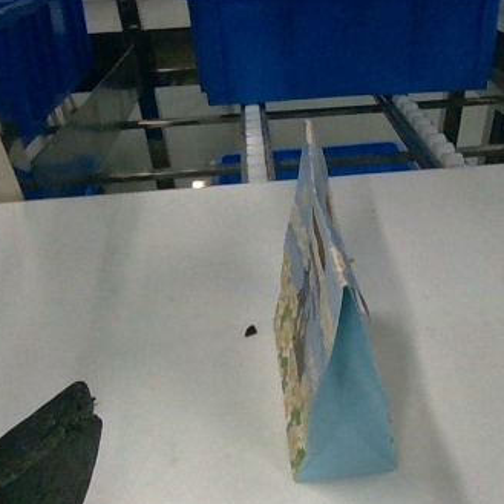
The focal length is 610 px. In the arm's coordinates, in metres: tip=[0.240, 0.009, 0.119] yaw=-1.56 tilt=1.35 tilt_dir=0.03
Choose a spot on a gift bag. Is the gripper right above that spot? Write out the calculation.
Gift bag: at (336, 405)
Where the gripper would land: below the picture
Gap right in the picture ≈ 0.000 m
Gap up in the picture ≈ 0.116 m
Picture right, in the arm's axes = (cos(yaw), sin(yaw)) = (cos(-1.56), sin(-1.56)) = (0.011, -1.000)
Picture up, in the arm's axes = (-sin(yaw), cos(yaw)) = (1.000, 0.011)
Move = gap right * picture right + gap up * picture up = 0.000 * (0.011, -1.000) + 0.116 * (1.000, 0.011) = (0.116, 0.001) m
New position = tip + move = (0.240, 0.009) + (0.116, 0.001) = (0.356, 0.010) m
Length of the move = sqrt(0.116^2 + 0.001^2) = 0.116 m
Lined up (within 0.02 m)? 0.116 >= 0.02, so no
